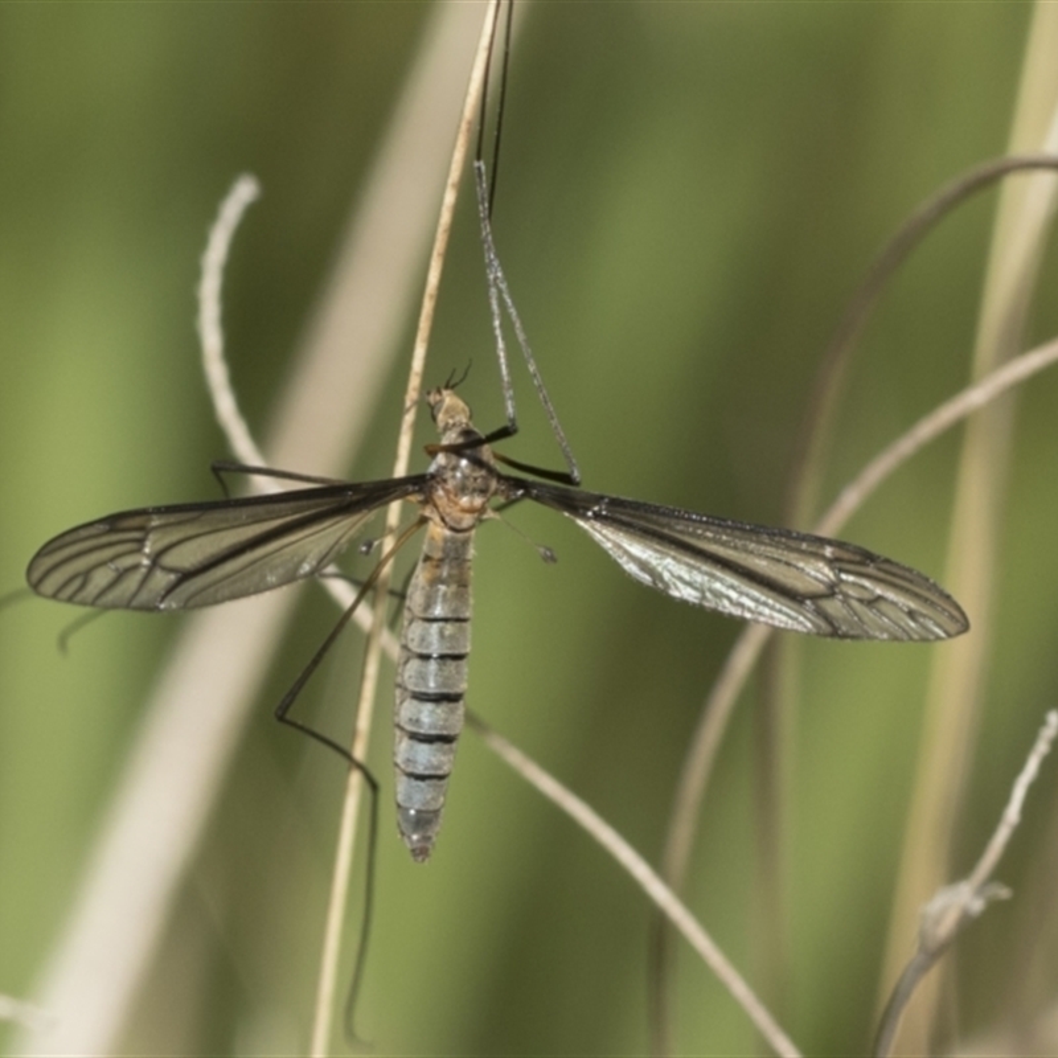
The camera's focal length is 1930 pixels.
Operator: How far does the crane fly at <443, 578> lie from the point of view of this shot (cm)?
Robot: The distance from the camera to the crane fly at <443, 578> is 7.8 cm.
